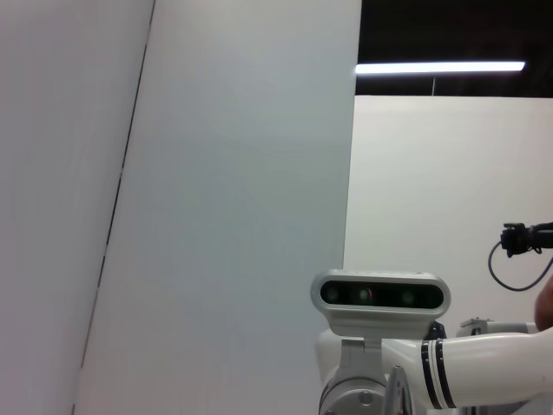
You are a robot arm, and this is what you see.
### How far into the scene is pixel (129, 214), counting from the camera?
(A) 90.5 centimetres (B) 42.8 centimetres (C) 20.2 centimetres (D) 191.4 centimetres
A

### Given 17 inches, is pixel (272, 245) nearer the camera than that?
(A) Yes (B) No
B

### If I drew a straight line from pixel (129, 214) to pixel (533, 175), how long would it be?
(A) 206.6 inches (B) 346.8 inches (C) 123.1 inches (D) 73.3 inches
C

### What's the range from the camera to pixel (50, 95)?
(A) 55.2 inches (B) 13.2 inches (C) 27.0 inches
C

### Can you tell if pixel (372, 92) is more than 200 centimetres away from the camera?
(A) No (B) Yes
B

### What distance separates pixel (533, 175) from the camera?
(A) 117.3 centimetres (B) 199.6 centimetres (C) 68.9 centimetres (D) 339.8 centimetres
D

